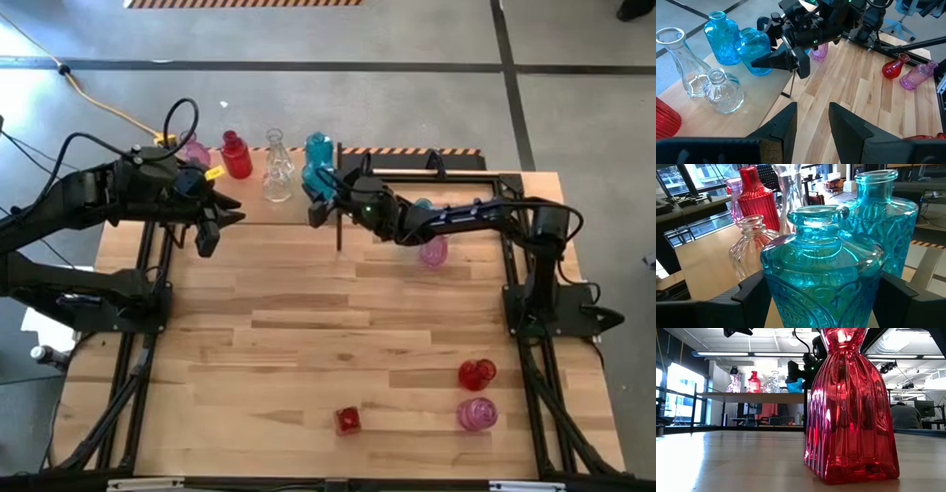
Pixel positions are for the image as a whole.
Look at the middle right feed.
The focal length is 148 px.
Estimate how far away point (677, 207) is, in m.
0.694
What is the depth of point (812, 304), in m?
0.062
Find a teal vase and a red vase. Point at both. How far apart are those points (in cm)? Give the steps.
Teal vase: at (821, 277), depth ≈ 5.7 cm
Red vase: at (756, 200), depth ≈ 22.6 cm
Offset across the image ≈ 11.3 cm
Depth offset = 22.6 − 5.7 = 16.9 cm
Total distance = √(offset across the image² + depth offset²) = √(11.3² + 16.9²) = 20.3 cm
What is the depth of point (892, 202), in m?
0.112
